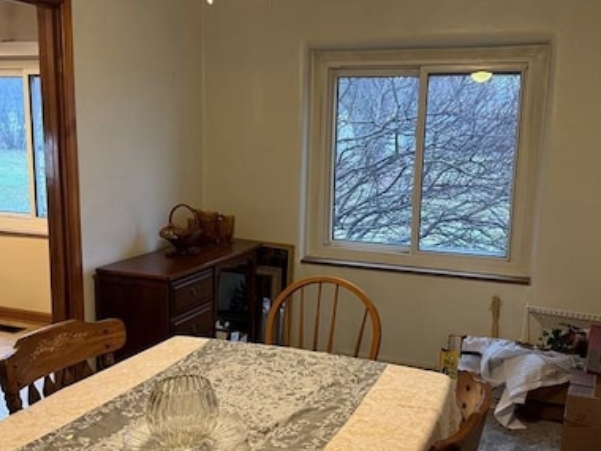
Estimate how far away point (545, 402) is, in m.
3.244
